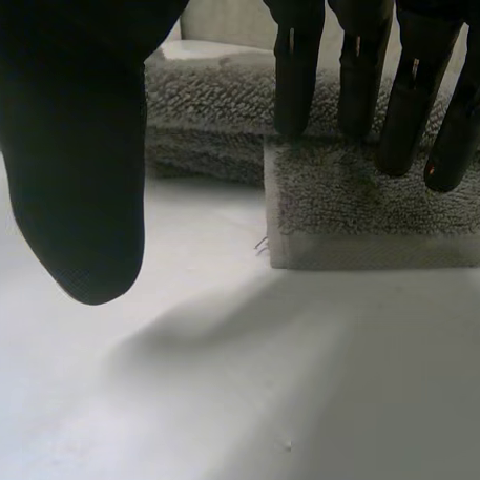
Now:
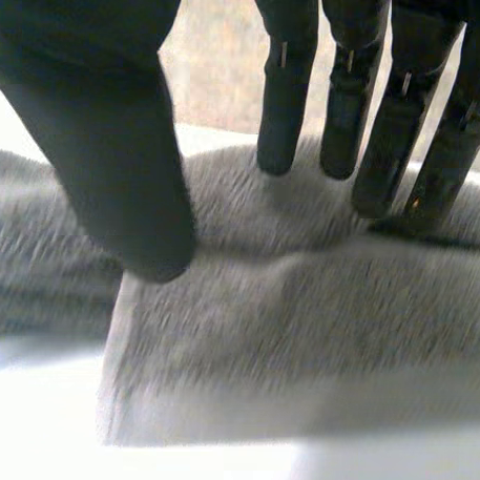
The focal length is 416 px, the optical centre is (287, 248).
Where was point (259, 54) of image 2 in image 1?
out of view
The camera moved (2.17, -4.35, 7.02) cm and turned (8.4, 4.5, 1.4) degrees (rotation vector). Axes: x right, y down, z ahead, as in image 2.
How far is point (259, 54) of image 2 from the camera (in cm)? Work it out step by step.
Same point in image 1: out of view, so can't triangulate
Estimated depth ~ 64.9 cm
